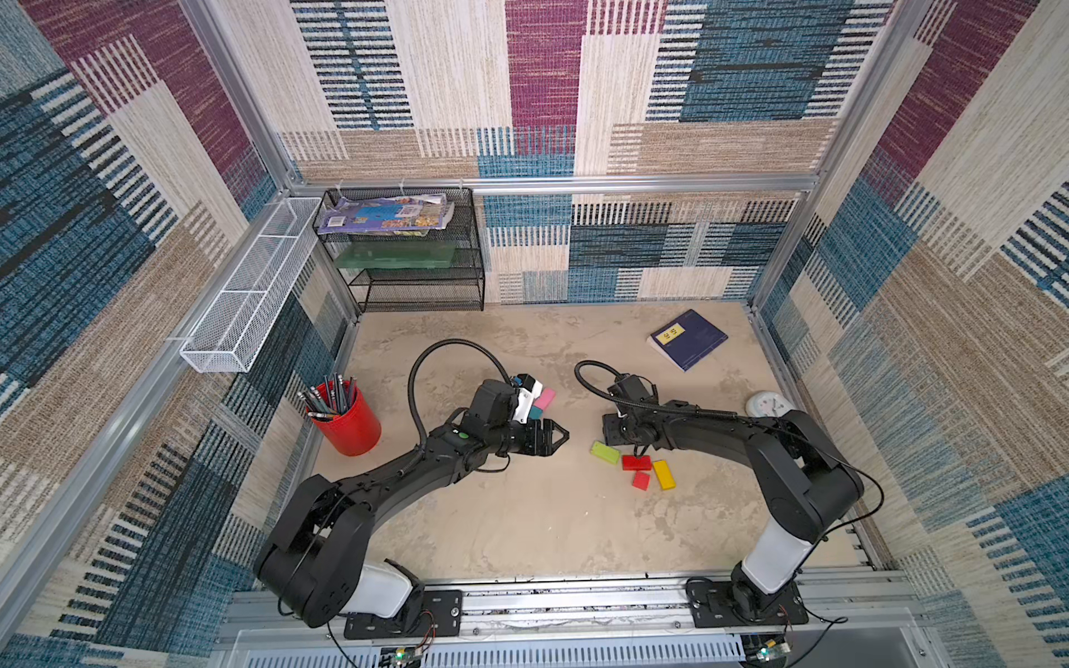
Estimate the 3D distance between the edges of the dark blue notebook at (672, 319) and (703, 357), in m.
0.133
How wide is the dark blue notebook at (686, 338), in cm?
17.8
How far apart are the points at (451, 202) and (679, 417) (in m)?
0.672
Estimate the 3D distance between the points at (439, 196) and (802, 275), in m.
0.906
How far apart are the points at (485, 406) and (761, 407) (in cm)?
67.9
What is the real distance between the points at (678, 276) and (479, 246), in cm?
57.0
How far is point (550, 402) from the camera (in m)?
1.027
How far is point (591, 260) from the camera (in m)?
1.166
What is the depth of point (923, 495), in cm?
74.2
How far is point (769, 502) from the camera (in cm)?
51.3
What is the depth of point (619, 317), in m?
1.213
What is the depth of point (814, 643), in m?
0.716
